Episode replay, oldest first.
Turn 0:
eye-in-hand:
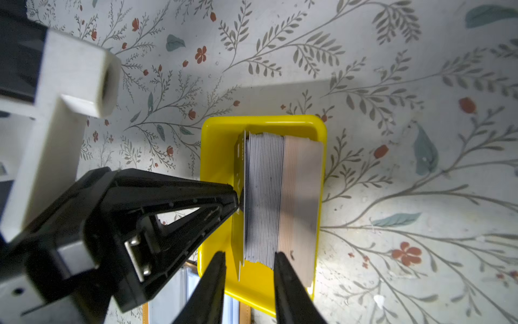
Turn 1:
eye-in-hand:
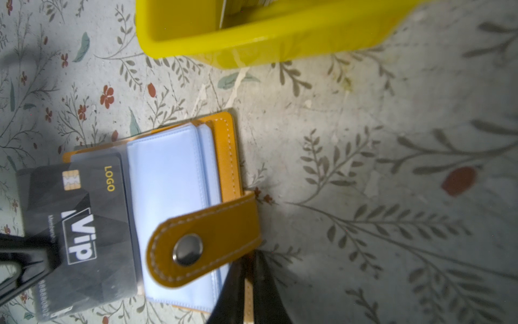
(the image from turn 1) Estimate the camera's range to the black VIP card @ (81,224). ~4.4 inches
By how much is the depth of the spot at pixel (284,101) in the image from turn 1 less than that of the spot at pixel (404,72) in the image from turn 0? 1.4 inches
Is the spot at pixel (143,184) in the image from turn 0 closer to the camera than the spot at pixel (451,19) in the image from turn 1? no
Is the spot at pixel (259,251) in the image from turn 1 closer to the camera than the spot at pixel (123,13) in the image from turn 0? yes
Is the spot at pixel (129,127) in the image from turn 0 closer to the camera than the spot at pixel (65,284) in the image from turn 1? no
